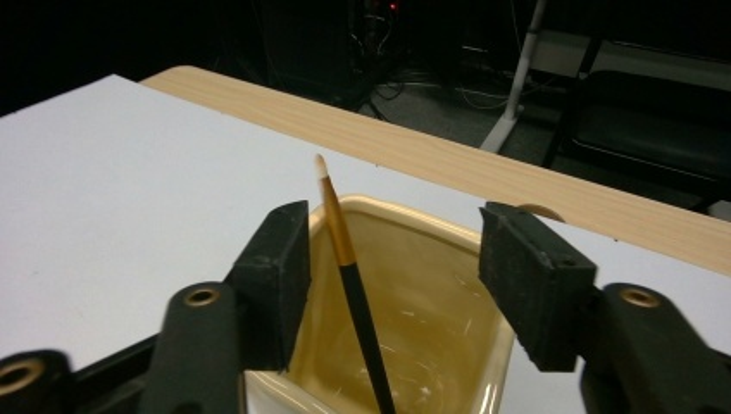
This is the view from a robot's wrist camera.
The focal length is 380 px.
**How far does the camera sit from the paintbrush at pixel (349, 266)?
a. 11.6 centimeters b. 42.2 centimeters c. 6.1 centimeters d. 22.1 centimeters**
a.

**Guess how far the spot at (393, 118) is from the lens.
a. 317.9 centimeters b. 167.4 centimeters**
b.

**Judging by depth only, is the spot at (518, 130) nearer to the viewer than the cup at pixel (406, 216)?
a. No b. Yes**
a.

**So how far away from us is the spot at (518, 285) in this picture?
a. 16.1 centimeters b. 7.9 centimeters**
b.

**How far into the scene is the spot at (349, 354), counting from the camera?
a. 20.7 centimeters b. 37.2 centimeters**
a.

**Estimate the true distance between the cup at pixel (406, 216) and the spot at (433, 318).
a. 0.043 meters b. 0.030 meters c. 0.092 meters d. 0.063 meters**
d.

